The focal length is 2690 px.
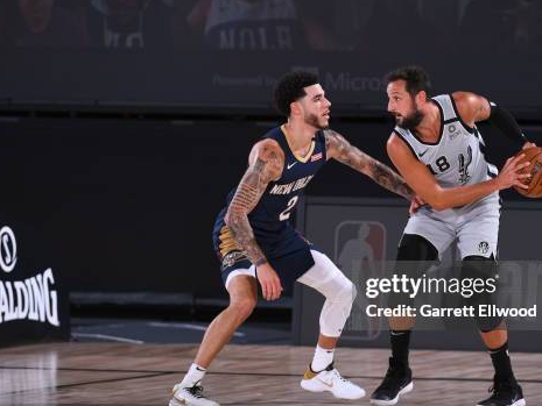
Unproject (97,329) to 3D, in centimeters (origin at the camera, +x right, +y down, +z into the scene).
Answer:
(-183, 134, 2835)

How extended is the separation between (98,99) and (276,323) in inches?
136

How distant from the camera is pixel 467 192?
588 inches

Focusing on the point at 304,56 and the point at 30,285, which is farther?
the point at 304,56

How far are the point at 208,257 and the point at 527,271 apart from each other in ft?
34.8

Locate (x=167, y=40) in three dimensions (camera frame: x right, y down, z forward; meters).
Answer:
(-1.21, -1.90, 31.38)

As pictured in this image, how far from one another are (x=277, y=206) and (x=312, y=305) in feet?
26.0

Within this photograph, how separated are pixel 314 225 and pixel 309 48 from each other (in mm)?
7779

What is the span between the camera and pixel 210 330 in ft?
49.6

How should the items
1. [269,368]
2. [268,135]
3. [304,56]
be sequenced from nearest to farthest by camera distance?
1. [268,135]
2. [269,368]
3. [304,56]

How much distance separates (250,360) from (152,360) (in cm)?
78

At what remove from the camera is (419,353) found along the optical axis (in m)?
22.4

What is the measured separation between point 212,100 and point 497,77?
337cm

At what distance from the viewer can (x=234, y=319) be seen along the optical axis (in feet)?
49.4

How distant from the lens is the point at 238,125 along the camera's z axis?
1274 inches

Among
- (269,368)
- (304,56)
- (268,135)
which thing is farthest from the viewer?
(304,56)

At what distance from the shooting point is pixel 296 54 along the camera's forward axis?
30.8 m

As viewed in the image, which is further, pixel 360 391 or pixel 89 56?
pixel 89 56

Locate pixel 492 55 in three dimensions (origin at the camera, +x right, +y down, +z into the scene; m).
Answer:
(2.52, -1.68, 30.60)

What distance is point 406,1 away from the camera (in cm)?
3074

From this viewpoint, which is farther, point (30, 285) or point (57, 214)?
point (57, 214)

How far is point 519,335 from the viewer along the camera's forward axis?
23.0m

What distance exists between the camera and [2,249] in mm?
22247
